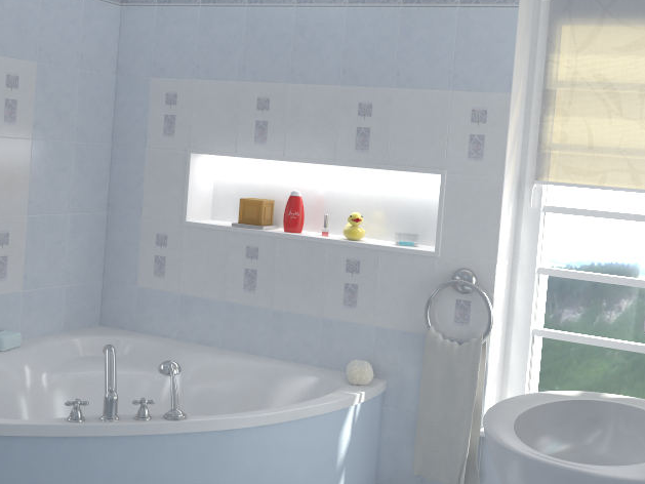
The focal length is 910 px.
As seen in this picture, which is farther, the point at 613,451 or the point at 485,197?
the point at 485,197

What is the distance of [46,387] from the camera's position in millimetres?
3901

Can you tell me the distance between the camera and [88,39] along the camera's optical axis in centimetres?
424

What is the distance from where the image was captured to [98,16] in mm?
4282

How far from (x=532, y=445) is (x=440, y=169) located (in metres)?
1.79

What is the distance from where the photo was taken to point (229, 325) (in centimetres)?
419

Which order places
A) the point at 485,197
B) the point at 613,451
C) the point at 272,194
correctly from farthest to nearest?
the point at 272,194
the point at 485,197
the point at 613,451

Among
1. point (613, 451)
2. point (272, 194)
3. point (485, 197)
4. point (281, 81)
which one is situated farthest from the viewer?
point (272, 194)

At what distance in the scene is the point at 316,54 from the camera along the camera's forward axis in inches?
154

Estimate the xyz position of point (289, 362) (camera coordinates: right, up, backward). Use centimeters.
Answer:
(-14, -53, -403)

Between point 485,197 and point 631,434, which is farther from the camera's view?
point 485,197

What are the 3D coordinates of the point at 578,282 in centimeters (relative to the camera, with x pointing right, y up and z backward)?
(103, -16, -362)

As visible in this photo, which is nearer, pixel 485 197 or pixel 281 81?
pixel 485 197

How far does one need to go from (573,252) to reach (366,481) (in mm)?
1256

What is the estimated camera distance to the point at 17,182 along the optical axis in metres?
3.99

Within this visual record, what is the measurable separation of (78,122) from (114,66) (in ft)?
1.17

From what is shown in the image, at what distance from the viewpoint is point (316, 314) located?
3970mm

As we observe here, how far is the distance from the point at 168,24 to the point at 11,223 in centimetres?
115

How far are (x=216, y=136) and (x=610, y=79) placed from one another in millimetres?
1759

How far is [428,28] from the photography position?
3.65 m

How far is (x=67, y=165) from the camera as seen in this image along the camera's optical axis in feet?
13.9

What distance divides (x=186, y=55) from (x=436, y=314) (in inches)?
66.2

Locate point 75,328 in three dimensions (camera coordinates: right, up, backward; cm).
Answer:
(-116, -41, -441)
